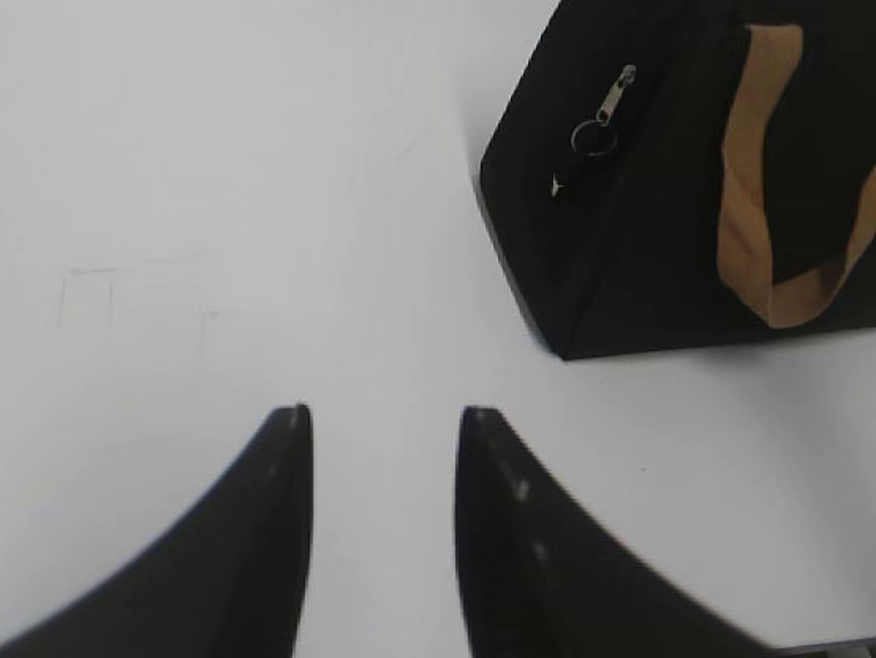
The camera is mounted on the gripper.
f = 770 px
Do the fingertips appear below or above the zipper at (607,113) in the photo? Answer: below
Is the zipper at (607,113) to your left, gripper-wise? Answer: nope
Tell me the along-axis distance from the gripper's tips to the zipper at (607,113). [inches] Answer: around 10.3 in
